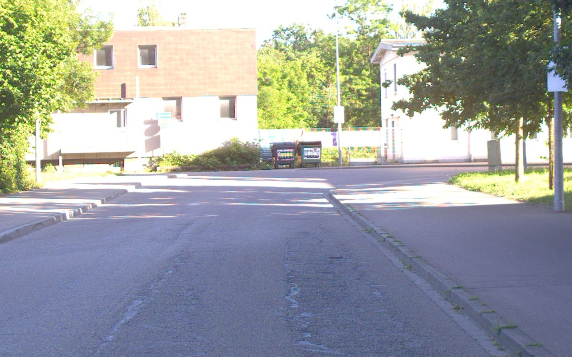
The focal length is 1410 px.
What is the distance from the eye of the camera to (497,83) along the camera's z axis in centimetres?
2898

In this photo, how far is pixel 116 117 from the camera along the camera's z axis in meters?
75.2

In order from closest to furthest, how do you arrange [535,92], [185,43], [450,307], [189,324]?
[189,324] → [450,307] → [535,92] → [185,43]

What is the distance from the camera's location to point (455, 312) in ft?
43.6

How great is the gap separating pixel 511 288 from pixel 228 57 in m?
62.4

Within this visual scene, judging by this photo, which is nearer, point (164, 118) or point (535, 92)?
point (535, 92)

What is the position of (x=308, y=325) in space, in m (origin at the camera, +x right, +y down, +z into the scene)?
(0.19, 1.28, 12.39)

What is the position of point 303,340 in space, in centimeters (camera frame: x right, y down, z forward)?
(14, 130, 1142)

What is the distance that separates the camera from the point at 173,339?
37.5 feet

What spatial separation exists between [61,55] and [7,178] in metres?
4.32

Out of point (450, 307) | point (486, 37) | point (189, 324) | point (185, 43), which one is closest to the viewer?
point (189, 324)

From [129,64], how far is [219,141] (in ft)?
20.6

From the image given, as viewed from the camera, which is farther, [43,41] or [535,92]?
[43,41]

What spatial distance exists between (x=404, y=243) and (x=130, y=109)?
2191 inches

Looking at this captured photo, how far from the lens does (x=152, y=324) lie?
40.6 feet

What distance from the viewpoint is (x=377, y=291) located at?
1530 centimetres

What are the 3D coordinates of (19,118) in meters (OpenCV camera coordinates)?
(-8.41, -1.87, 44.60)

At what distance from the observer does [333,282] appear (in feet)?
52.9

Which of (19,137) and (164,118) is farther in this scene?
(164,118)

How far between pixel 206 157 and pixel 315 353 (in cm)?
6483

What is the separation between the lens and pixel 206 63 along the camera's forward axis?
249 ft

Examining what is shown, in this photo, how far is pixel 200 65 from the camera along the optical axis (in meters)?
75.7

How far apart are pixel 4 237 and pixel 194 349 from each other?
47.9ft
